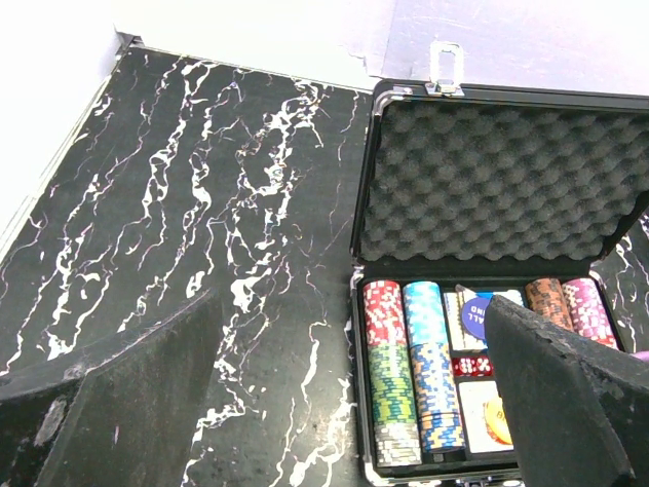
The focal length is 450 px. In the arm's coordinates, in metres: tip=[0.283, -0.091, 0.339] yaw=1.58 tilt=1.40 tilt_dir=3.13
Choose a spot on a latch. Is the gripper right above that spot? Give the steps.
Latch: at (440, 86)
Where the gripper would land: (306, 435)
Offset right in the image ≈ 0.075 m
Offset up in the image ≈ 0.210 m
Image right, in the arm's axes = (cos(yaw), sin(yaw)) = (cos(1.58), sin(1.58)) = (-0.009, 1.000)
Image up, in the arm's axes = (-sin(yaw), cos(yaw)) = (-1.000, -0.009)
Move = offset right × image right + offset up × image up = 0.075 × (-0.009, 1.000) + 0.210 × (-1.000, -0.009) = (-0.211, 0.073) m
New position = tip + move = (0.283, -0.091) + (-0.211, 0.073) = (0.072, -0.018) m
Length of the move = √((-0.211)² + 0.073²) = 0.223 m
Lined up (within 0.02 m)? 0.223 ≥ 0.02, so no
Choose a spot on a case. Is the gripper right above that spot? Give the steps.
Case: at (514, 175)
Where the gripper would land: (306, 435)
Offset right in the image ≈ 0.174 m
Offset up in the image ≈ 0.206 m
Image right, in the arm's axes = (cos(yaw), sin(yaw)) = (cos(1.58), sin(1.58)) = (-0.009, 1.000)
Image up, in the arm's axes = (-sin(yaw), cos(yaw)) = (-1.000, -0.009)
Move = offset right × image right + offset up × image up = 0.174 × (-0.009, 1.000) + 0.206 × (-1.000, -0.009) = (-0.208, 0.172) m
New position = tip + move = (0.283, -0.091) + (-0.208, 0.172) = (0.075, 0.081) m
Length of the move = √((-0.208)² + 0.172²) = 0.270 m
Lined up (within 0.02 m)? 0.270 ≥ 0.02, so no
